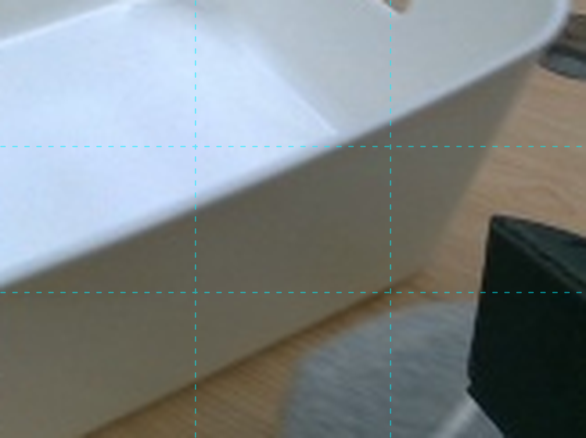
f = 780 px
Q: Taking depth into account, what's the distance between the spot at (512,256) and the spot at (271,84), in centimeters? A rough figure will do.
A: 23
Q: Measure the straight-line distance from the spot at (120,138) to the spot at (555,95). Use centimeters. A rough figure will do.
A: 17
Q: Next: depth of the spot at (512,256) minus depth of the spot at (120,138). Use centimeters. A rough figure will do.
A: -18
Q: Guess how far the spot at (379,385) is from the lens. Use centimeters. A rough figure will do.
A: 20
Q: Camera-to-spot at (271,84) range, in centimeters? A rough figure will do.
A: 31
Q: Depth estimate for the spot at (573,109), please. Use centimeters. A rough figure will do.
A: 32
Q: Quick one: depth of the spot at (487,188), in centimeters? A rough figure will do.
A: 29
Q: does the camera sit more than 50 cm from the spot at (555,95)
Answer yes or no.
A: No.
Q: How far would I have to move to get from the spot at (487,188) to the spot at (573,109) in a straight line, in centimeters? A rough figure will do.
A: 6
